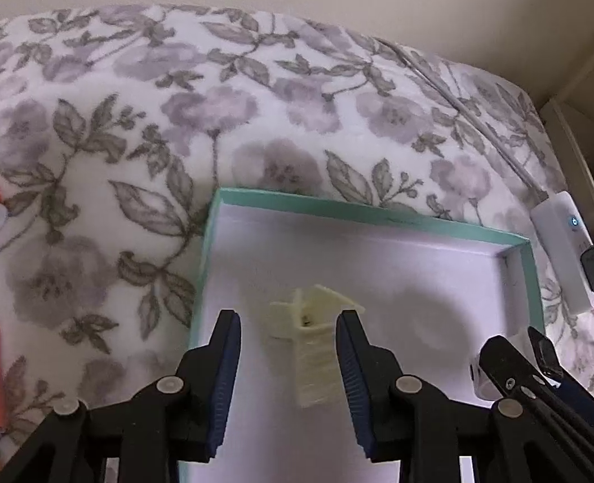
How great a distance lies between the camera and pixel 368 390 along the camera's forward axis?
0.079 meters

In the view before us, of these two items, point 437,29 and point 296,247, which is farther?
point 437,29

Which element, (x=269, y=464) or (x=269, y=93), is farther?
(x=269, y=93)

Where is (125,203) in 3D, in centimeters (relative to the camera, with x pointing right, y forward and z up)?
(-10.6, 19.7, 2.3)

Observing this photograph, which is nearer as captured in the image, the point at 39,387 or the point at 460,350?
the point at 39,387

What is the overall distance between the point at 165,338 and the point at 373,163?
0.617 ft

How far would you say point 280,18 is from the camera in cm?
30.3

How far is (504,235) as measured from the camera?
0.220 metres

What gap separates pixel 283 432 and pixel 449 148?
259mm

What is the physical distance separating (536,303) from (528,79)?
0.370 meters

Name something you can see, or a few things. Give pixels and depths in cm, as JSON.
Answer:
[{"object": "shallow teal-rimmed tray", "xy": [360, 214], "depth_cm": 20.4}]

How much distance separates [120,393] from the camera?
0.156 metres

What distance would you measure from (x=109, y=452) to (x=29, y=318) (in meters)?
0.148

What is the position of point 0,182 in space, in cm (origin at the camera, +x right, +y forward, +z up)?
(-21.2, 17.8, 4.1)

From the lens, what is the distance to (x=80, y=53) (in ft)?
0.772

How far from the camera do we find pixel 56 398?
14.4 centimetres

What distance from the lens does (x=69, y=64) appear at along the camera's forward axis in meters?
0.228

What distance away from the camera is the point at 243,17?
293 millimetres
